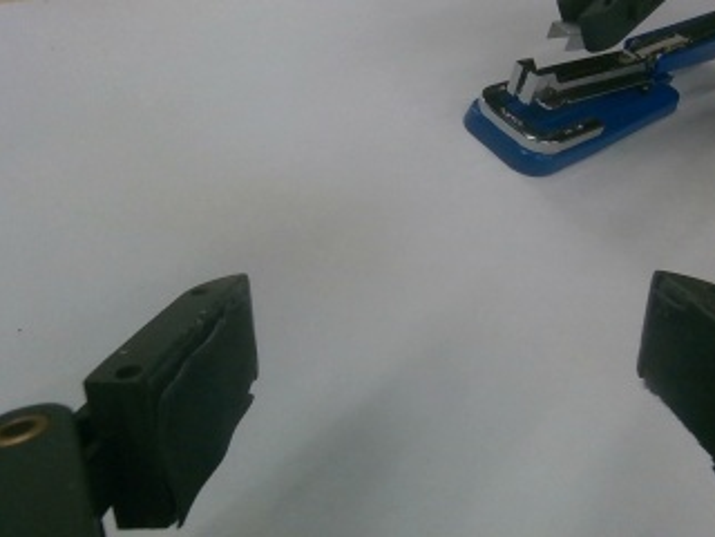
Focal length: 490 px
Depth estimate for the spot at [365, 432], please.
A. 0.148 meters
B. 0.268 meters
A.
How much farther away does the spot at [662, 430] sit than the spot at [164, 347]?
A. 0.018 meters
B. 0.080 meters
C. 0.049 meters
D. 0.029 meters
B.
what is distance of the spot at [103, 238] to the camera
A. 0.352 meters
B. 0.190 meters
B.
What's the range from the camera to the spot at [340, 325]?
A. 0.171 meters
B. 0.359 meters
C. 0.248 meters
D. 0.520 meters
A.
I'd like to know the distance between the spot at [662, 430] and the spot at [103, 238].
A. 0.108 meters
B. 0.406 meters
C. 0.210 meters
C.
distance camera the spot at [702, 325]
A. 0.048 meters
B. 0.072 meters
B.
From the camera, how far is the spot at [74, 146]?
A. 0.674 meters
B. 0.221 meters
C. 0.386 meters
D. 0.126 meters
B.
